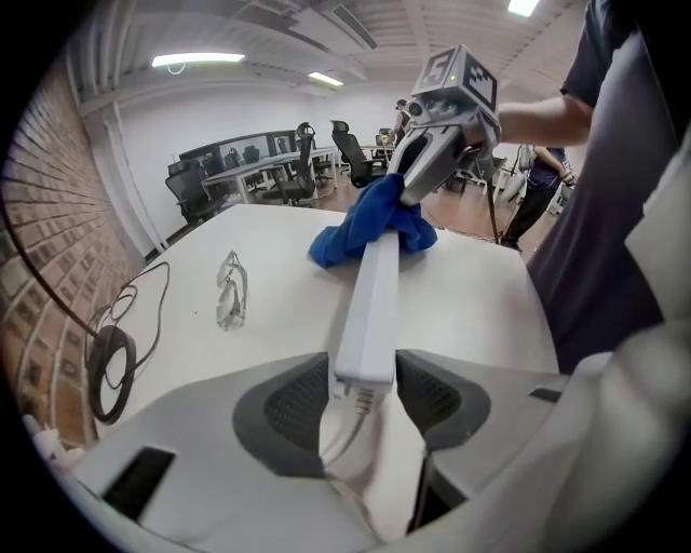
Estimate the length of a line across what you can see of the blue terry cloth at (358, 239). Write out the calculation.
Actual span: about 14.4 cm
Endpoints: (319, 264), (417, 205)
Span in pixels = sqrt((417 - 319)^2 + (264 - 205)^2) = 114 px
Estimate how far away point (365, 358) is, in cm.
9.6
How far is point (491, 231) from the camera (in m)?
1.940
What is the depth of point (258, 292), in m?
0.191
